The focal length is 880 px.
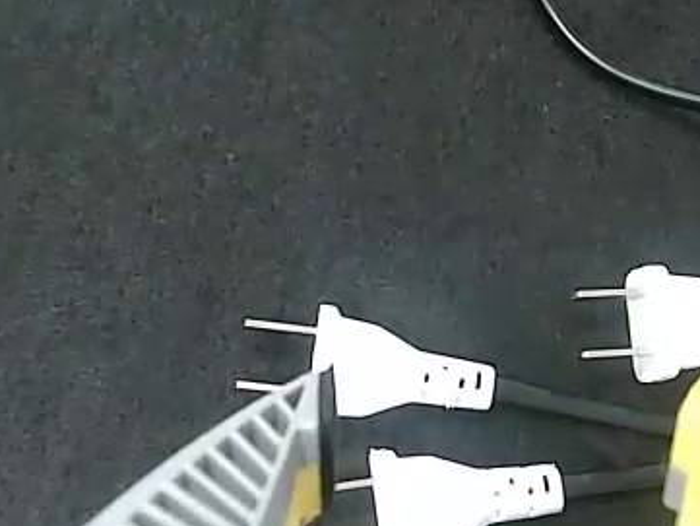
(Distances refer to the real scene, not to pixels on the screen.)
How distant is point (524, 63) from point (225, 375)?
0.317 ft

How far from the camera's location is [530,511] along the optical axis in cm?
17.5

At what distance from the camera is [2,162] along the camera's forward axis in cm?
19.3

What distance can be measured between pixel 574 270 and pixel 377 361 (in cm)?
5.0

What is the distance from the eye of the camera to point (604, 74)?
20.0 centimetres

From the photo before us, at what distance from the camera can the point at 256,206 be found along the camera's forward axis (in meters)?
0.192

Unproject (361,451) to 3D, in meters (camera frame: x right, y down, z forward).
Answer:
(0.002, 0.039, 0.181)

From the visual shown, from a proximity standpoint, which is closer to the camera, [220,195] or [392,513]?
[392,513]

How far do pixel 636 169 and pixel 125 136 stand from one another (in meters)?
0.113

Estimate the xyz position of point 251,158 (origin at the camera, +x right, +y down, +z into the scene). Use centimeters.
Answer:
(-2.2, -2.3, 19.4)

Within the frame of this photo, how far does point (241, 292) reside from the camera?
0.616ft

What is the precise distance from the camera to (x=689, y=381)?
0.186 meters

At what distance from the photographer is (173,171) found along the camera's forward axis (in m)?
0.193

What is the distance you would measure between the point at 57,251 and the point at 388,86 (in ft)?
0.264

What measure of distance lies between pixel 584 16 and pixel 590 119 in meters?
0.025

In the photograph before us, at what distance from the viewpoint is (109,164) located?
0.633 feet

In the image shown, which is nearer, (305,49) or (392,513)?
(392,513)

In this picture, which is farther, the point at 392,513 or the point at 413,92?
the point at 413,92

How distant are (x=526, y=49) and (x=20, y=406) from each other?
13.4 centimetres

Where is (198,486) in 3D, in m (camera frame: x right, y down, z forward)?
(-0.017, 0.025, 0.099)

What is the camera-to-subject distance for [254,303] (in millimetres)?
187
